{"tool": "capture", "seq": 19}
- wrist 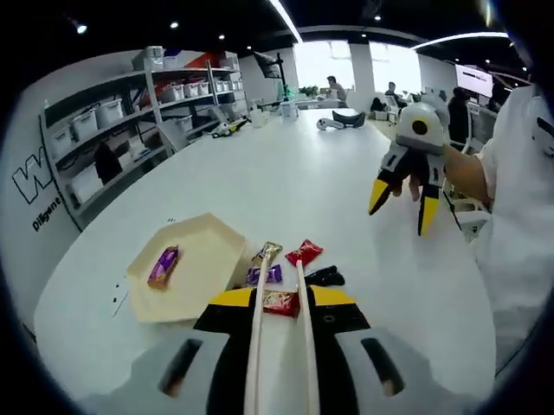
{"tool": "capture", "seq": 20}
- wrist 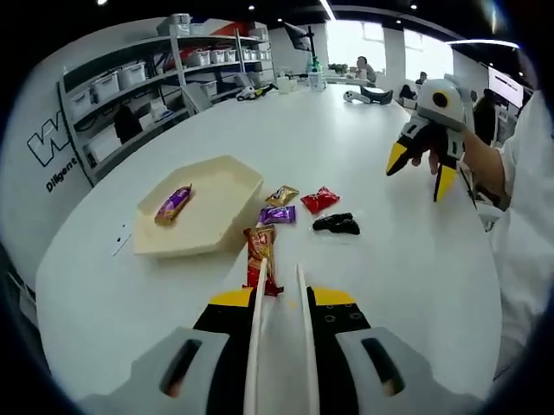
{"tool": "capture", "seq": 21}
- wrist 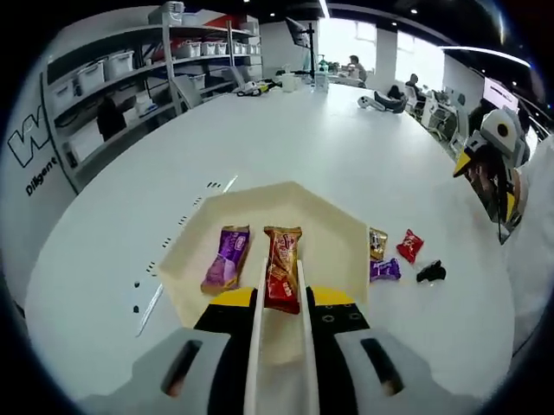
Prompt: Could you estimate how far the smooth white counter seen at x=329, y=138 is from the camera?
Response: 16 inches.

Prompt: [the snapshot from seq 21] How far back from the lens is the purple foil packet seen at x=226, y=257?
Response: About 6 inches from the camera.

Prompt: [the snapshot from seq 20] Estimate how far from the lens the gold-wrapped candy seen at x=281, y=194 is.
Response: The camera is 10 inches from the gold-wrapped candy seen at x=281, y=194.

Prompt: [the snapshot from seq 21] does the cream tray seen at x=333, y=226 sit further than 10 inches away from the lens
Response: No.

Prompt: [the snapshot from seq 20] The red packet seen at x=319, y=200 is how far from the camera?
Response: Somewhere near 9 inches.

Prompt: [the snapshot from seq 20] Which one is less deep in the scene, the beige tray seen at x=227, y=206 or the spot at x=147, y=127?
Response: That would be the beige tray seen at x=227, y=206.

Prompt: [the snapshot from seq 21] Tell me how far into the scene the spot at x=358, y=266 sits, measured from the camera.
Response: About 6 inches.

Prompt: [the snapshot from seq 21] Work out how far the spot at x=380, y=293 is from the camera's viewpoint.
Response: About 6 inches from the camera.

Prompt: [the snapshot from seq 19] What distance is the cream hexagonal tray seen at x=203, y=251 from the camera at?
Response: Around 11 inches.

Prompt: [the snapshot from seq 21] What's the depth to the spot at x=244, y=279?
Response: It's roughly 7 inches from the lens.

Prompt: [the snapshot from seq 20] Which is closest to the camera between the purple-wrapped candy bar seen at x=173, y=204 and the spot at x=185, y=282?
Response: The spot at x=185, y=282 is in front.

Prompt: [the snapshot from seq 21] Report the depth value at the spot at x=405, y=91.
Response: Around 129 inches.

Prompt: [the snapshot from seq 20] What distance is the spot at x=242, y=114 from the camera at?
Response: Depth: 27 inches.

